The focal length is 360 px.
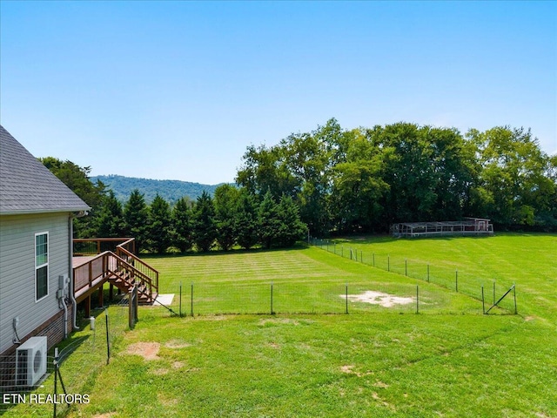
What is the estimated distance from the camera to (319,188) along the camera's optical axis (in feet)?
134

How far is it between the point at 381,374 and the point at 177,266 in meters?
18.7

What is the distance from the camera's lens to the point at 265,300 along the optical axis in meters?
14.2

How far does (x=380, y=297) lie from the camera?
48.2ft

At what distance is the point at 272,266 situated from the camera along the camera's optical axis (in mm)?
23641

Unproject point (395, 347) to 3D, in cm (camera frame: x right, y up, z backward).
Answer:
(299, -355, -923)

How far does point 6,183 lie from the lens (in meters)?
7.77

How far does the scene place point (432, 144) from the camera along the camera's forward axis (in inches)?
1745

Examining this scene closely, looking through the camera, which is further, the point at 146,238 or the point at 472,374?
the point at 146,238

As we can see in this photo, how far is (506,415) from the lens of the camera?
253 inches

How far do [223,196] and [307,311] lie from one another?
86.5 ft

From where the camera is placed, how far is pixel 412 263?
940 inches

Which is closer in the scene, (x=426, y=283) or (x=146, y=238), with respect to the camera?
(x=426, y=283)

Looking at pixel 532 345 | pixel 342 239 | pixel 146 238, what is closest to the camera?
pixel 532 345

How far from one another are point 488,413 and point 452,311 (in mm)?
6644

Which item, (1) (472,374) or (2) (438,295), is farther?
(2) (438,295)

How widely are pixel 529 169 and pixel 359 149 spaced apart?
22.7 m

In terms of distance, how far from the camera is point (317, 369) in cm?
797

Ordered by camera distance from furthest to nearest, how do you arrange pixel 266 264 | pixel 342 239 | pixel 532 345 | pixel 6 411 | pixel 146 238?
1. pixel 342 239
2. pixel 146 238
3. pixel 266 264
4. pixel 532 345
5. pixel 6 411

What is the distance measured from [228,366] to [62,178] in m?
33.3

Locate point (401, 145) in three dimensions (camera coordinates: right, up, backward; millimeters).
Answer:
(14913, 7641, -43781)

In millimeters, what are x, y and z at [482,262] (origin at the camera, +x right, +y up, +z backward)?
(13795, -3618, -24438)

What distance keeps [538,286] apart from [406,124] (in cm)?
3068
